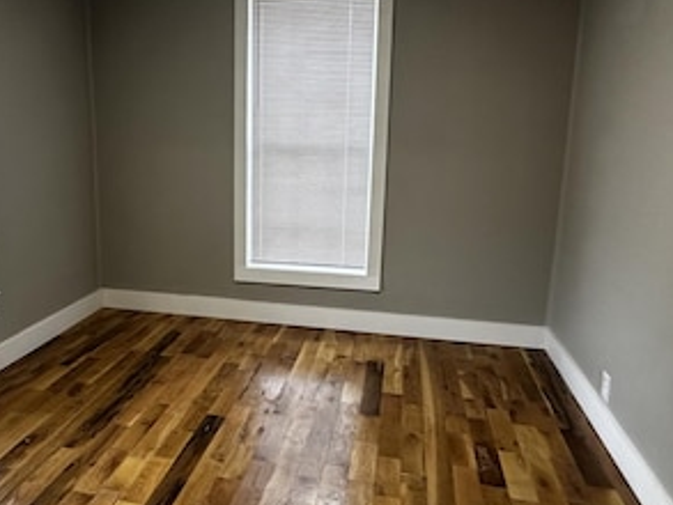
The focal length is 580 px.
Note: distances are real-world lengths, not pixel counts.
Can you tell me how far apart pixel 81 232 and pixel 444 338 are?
2.48 metres

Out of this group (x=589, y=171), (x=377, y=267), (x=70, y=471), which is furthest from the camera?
(x=377, y=267)

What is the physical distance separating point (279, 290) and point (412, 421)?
56.7 inches

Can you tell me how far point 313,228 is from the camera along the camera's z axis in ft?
12.7

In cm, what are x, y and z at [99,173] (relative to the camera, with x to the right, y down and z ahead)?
(-167, -56, 384)

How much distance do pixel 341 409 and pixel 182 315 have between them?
1622 millimetres

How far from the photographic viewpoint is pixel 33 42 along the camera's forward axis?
9.90 ft

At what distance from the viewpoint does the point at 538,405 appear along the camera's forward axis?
121 inches

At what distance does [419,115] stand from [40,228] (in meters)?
2.37

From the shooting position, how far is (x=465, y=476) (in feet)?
7.99

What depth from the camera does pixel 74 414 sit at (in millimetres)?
2598

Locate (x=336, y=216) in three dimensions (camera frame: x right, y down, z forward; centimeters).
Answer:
(-4, -24, 383)

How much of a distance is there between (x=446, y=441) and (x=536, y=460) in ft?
1.14

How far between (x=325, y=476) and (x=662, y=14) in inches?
84.6

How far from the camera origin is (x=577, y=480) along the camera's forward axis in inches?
97.7

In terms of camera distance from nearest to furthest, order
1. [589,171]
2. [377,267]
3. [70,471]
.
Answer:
[70,471] → [589,171] → [377,267]

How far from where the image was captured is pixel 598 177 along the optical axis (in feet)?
9.84

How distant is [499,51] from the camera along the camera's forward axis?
136 inches

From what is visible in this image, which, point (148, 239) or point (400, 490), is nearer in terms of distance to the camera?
point (400, 490)

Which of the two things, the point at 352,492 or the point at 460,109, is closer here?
the point at 352,492

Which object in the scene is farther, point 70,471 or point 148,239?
point 148,239

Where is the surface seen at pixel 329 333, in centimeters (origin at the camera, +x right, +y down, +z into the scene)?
(-8, 52, 386)

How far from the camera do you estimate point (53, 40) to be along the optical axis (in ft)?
10.5
